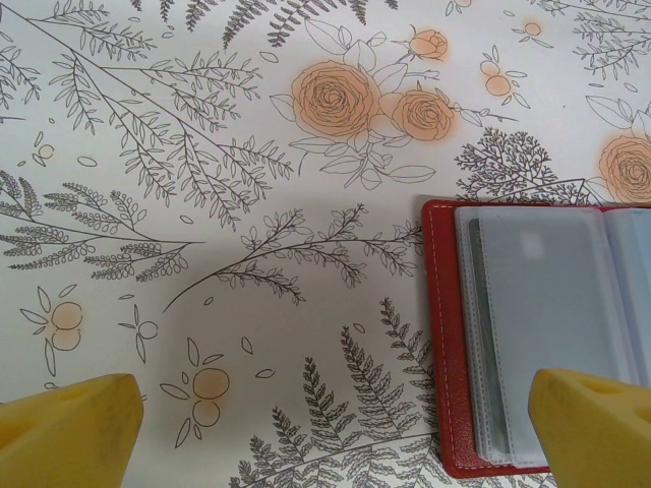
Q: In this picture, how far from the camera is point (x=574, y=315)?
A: It's 15.3 cm away.
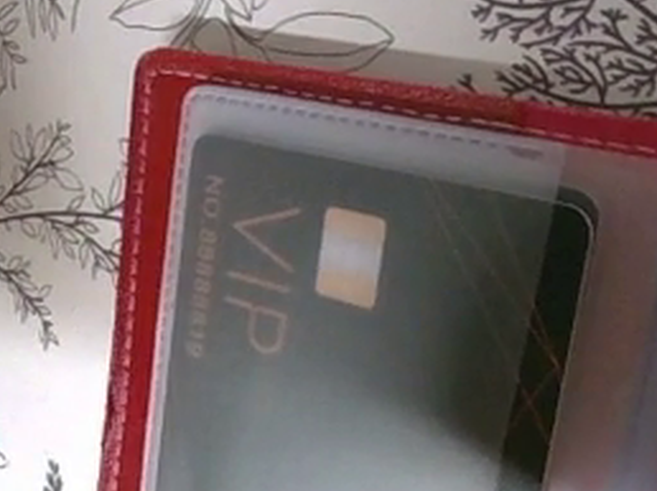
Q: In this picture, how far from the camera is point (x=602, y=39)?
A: It's 11.0 cm away.
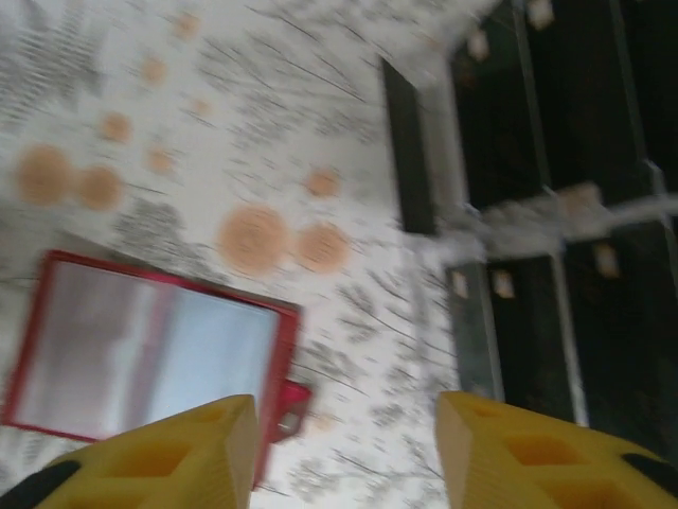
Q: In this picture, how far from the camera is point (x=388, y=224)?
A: It's 23.6 cm away.
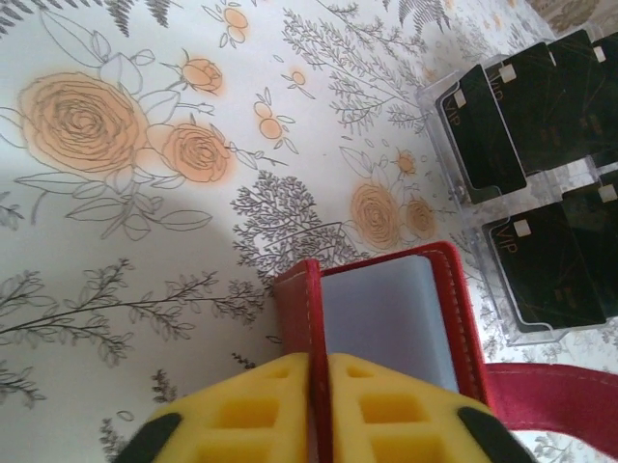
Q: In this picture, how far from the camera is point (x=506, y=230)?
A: It's 27.0 cm away.
